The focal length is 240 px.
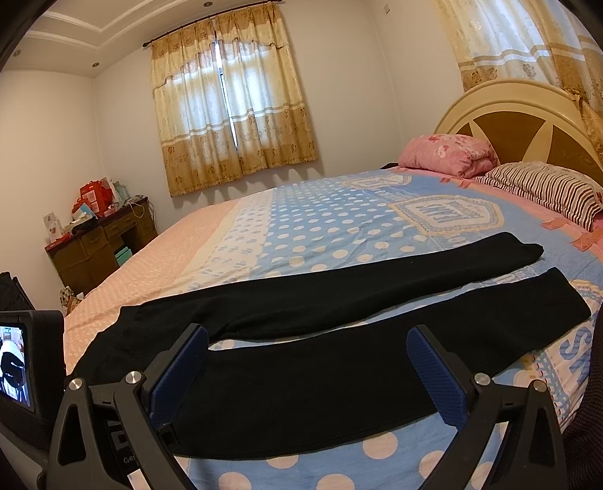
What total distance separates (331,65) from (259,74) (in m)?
0.71

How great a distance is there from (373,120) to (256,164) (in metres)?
1.24

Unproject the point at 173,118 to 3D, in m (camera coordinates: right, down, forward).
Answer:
(-1.327, -1.322, 1.985)

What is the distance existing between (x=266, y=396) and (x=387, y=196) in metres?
0.77

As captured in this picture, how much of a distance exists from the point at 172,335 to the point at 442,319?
39.2 cm

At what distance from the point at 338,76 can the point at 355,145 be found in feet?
2.49

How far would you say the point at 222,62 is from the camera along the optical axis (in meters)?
1.81

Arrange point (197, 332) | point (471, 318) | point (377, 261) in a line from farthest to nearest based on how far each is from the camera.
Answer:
point (377, 261), point (471, 318), point (197, 332)

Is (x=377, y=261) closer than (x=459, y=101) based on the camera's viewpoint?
Yes

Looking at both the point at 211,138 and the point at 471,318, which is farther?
the point at 211,138

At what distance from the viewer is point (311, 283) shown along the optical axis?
0.40 m

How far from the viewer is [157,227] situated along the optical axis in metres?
2.40

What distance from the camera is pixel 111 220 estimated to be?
5.452 feet

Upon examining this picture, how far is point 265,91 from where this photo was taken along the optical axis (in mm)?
1971

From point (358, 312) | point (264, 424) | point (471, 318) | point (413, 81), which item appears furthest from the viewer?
point (413, 81)

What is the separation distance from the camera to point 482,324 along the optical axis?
21.7 centimetres

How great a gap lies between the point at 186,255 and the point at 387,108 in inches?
91.37

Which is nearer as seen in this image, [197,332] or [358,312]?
[197,332]

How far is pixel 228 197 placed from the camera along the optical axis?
93.64 inches

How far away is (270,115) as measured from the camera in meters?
2.06

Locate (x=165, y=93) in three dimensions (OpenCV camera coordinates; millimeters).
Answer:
(-1446, -1622, 1869)

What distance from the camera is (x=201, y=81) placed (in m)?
1.87

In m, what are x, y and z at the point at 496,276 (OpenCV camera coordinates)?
(0.312, 0.047, 0.290)
